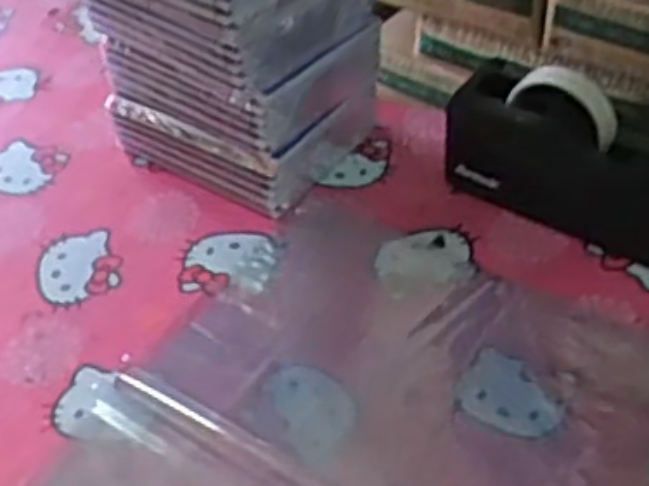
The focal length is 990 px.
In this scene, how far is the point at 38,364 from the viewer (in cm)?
76.1

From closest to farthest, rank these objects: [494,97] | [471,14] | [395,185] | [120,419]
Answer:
[120,419]
[494,97]
[395,185]
[471,14]

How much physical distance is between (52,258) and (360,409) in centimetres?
30.8

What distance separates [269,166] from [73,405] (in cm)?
25.1

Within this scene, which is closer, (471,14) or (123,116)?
(123,116)

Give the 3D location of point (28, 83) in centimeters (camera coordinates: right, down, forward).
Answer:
(-31.2, -16.8, 103.5)

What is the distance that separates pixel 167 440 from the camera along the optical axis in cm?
69.9

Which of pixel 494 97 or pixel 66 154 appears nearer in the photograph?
pixel 494 97

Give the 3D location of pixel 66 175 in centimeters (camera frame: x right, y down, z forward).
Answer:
(-24.3, -6.4, 92.4)

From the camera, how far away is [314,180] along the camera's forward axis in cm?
88.7

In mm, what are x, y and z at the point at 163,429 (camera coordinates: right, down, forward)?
(-116, 135, 708)

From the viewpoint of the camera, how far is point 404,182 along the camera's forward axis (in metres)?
0.892

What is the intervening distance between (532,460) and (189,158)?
15.93 inches

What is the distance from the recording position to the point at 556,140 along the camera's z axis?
781 millimetres

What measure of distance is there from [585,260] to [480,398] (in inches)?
6.34

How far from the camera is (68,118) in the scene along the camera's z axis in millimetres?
977

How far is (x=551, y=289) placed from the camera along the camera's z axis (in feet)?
2.508

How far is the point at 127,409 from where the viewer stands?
72.3 cm

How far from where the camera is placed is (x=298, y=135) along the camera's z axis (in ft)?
2.731

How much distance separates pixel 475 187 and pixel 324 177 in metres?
0.135

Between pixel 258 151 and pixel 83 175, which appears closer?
pixel 258 151

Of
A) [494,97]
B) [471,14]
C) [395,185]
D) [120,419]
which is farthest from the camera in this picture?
[471,14]

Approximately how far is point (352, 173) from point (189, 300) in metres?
0.199
